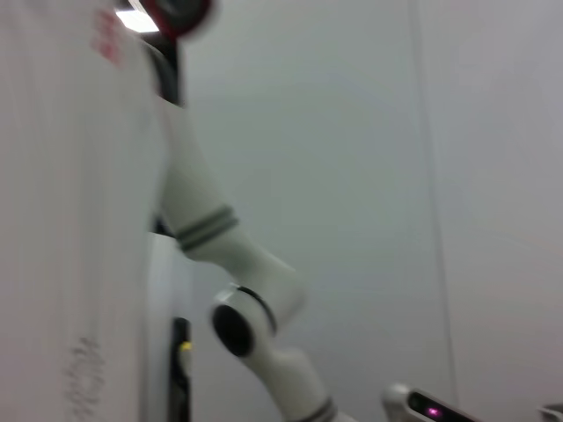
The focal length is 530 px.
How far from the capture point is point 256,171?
0.857m

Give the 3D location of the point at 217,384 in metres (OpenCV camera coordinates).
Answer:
(-0.104, 0.256, 0.797)

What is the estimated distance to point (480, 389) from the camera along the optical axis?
770 mm

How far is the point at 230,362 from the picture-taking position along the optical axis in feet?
2.631

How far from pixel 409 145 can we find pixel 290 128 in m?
0.193

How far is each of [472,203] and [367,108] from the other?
225 millimetres

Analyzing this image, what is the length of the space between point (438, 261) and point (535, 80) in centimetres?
34.0

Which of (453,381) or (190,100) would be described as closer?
(453,381)

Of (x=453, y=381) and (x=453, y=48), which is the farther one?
(x=453, y=48)

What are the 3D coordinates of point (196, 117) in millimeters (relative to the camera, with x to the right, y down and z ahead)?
(-151, -159, 887)

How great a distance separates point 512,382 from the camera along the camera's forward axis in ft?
2.517

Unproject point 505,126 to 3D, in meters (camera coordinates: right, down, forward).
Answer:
(0.345, -0.138, 0.851)

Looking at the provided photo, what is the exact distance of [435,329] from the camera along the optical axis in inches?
31.08

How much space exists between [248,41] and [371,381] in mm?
588

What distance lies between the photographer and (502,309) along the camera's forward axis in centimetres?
78.7

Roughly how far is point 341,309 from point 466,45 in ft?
1.582

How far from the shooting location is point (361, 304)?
80.4cm

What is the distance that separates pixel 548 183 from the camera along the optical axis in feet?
2.703

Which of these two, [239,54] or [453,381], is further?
[239,54]

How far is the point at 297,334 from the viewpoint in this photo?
80.1 cm

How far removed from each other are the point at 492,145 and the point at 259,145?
0.368 meters
